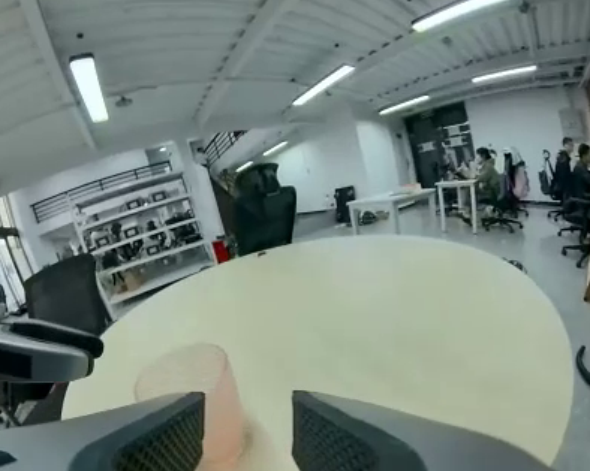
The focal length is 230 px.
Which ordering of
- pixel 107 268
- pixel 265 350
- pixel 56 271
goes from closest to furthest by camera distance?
1. pixel 265 350
2. pixel 56 271
3. pixel 107 268

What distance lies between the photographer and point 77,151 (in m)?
2.842

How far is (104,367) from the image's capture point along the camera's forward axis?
296 millimetres

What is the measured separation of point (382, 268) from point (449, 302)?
22.0 centimetres

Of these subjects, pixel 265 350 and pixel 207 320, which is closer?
pixel 265 350

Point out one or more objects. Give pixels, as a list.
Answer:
- cup (222, 408)

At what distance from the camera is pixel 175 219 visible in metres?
3.663

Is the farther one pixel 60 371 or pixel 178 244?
pixel 178 244

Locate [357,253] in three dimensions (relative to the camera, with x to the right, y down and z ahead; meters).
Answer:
(0.200, 0.054, 0.738)

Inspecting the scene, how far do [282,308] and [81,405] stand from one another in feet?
1.386

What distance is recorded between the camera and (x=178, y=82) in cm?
258.3

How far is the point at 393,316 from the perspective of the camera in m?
0.363

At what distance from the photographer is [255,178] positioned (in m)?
1.218

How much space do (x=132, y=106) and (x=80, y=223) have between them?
1.980 metres

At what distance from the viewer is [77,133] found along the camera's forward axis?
2468 millimetres

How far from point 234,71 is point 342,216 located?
408.9 centimetres

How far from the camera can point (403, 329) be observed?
12.61 inches

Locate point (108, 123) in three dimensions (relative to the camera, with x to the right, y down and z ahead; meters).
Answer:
(-2.755, -1.932, 2.731)
